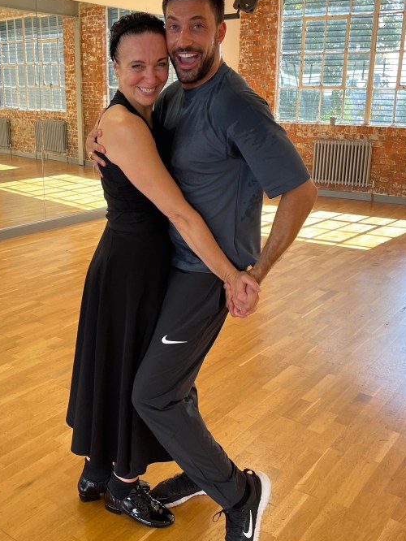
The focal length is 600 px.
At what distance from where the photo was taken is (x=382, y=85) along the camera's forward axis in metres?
8.90

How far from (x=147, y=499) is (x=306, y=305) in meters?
2.59

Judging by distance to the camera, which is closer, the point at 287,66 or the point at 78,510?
the point at 78,510

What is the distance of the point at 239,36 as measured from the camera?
9.75 meters

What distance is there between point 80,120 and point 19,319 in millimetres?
3586

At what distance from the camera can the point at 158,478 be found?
250cm

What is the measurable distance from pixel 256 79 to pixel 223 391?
25.1 feet

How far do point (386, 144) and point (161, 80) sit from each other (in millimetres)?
7856

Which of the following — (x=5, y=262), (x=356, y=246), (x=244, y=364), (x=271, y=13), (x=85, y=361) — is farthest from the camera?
(x=271, y=13)

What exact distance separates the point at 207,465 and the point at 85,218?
5.79 m

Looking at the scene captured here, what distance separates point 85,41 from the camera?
6.81 m

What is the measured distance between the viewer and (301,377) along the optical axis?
134 inches

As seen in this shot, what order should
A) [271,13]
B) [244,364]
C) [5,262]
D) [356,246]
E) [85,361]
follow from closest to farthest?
[85,361], [244,364], [5,262], [356,246], [271,13]

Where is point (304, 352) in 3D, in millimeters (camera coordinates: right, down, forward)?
(616, 502, 3736)

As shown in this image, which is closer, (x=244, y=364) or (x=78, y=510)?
(x=78, y=510)

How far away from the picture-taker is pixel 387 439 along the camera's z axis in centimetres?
285

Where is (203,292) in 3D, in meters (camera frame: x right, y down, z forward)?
(0.00, 0.07, 1.86)

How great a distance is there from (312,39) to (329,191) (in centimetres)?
239

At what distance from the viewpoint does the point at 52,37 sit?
650cm

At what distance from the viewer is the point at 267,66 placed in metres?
9.63

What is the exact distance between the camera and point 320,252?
6.11m

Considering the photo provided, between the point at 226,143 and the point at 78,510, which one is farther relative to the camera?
the point at 78,510

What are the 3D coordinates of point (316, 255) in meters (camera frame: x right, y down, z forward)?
(1.12, -0.15, 5.99)
